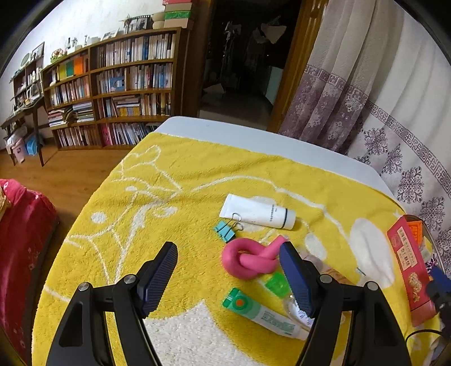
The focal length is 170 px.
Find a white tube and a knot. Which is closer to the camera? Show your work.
White tube: at (252, 211), depth ≈ 22.9 cm
Knot: at (259, 260), depth ≈ 16.7 cm
Compare the depths: 16.7 < 22.9
Answer: knot
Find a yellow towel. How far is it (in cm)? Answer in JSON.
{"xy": [168, 191], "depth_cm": 24.5}
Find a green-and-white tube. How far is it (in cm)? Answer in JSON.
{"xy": [237, 301], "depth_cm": 14.9}
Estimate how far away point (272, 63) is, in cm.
271.9
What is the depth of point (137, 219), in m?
0.202
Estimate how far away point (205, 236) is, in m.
0.204
